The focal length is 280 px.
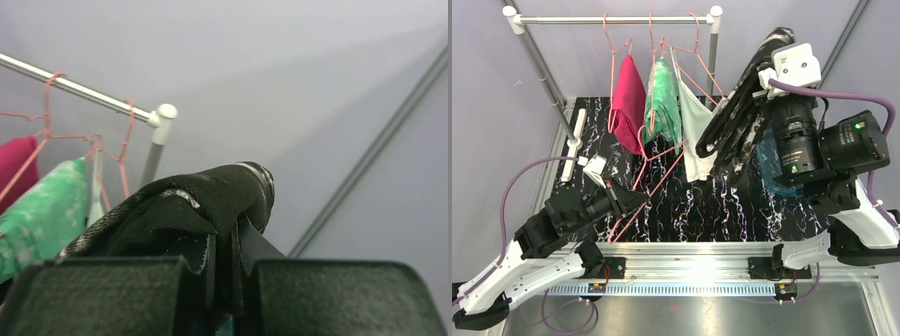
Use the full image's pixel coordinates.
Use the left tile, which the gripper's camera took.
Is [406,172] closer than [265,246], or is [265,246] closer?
[265,246]

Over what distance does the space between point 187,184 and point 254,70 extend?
2.000 ft

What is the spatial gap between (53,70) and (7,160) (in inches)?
10.45

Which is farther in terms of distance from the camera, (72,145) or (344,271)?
(72,145)

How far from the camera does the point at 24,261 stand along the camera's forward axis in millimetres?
459

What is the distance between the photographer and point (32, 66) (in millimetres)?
391

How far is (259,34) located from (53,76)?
1.415 feet

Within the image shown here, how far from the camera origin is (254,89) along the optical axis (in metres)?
0.681

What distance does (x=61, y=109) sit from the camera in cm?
71.1

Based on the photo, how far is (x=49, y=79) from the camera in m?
0.388

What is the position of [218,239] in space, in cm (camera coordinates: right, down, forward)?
(-0.3, 2.3, 9.3)

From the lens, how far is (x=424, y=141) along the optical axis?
25.60 inches

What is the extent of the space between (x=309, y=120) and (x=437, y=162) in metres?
0.304

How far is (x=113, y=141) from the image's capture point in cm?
75.9

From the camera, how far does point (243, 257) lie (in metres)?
0.074

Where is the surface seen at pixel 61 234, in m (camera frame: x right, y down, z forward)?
(-0.309, 0.119, 0.510)

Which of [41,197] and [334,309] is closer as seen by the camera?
[334,309]
